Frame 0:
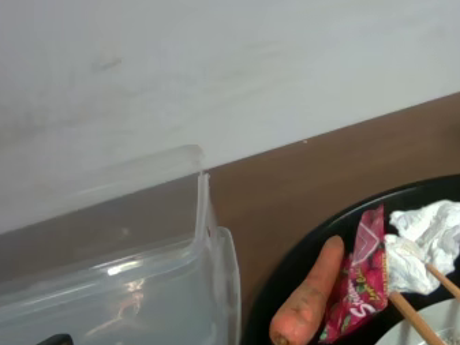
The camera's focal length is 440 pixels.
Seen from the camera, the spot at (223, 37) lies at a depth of 58.2 cm.
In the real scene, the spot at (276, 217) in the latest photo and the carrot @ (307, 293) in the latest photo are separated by 17.2 cm, point to point.
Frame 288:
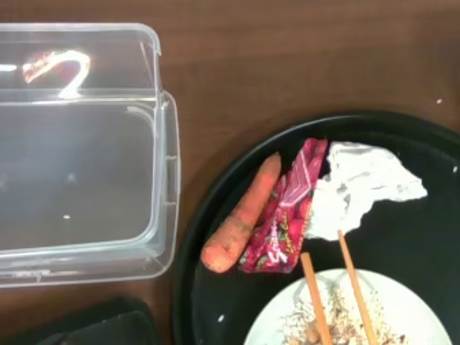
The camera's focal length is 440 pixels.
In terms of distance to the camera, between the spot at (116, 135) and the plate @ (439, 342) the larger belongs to the spot at (116, 135).
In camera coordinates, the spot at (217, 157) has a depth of 45.0 cm.
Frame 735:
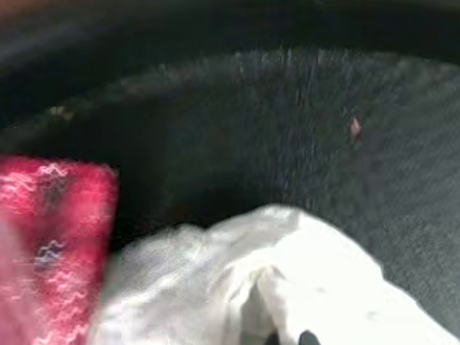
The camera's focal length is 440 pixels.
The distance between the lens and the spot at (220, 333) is 10.5 cm.
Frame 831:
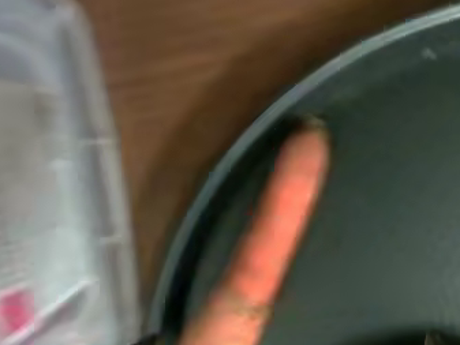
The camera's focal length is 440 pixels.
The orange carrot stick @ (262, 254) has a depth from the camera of 18.9 cm.
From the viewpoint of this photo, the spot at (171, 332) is 21.3 cm away.
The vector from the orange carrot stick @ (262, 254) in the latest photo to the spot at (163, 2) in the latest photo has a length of 12.3 cm.
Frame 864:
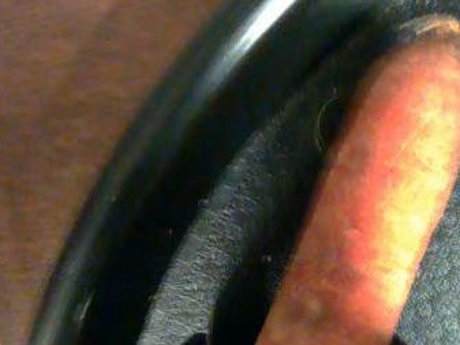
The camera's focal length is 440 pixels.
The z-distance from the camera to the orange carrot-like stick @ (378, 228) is 8.0 cm.
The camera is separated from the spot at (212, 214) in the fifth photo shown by 10.0 cm.
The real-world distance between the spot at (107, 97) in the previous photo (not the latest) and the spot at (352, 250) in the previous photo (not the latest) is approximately 13.7 cm.
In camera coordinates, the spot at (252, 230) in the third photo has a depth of 10.6 cm.
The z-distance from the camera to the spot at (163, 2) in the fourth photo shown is 21.3 cm.
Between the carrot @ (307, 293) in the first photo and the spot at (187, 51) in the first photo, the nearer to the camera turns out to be the carrot @ (307, 293) in the first photo.
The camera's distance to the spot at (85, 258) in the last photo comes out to 9.8 cm.
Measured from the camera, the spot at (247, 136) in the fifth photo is 9.6 cm away.
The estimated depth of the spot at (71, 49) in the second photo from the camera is 41.4 cm.
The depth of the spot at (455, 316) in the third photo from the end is 11.1 cm.
